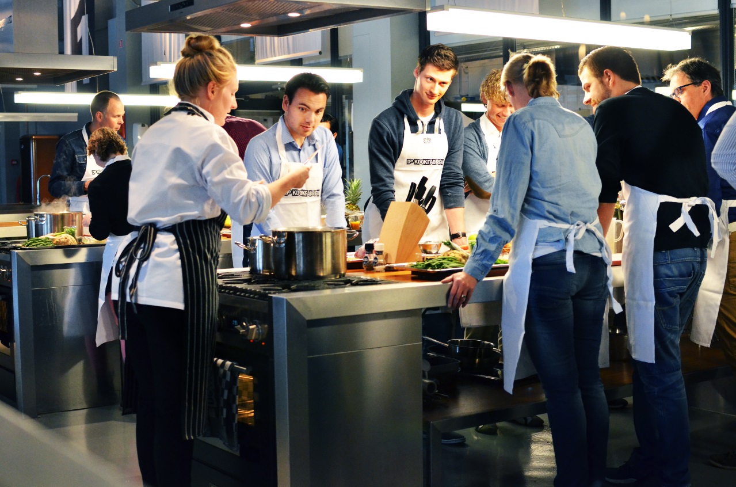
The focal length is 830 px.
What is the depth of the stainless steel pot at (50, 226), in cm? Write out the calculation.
Edge pixels: (26, 225), (82, 223)
Real span ≈ 31.4 cm
Span in pixels = √((82 - 26)² + (225 - 223)²) = 56 px
Depth = focal length × real span / span in pixels = 830 × 31.4 / 56 = 465.4 cm
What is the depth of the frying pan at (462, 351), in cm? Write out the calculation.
Edge pixels: (423, 340), (494, 345)
Real span ≈ 29.7 cm
Span in pixels = √((494 - 423)² + (345 - 340)²) = 71 px
Depth = focal length × real span / span in pixels = 830 × 29.7 / 71 = 347.2 cm
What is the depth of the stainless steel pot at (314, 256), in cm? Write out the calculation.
Edge pixels: (272, 253), (346, 253)
Real span ≈ 24.5 cm
Span in pixels = 346 - 272 = 74 px
Depth = focal length × real span / span in pixels = 830 × 24.5 / 74 = 274.8 cm
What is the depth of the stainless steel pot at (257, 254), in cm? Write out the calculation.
Edge pixels: (260, 235), (260, 274)
Real span ≈ 13.5 cm
Span in pixels = 274 - 235 = 39 px
Depth = focal length × real span / span in pixels = 830 × 13.5 / 39 = 287.3 cm
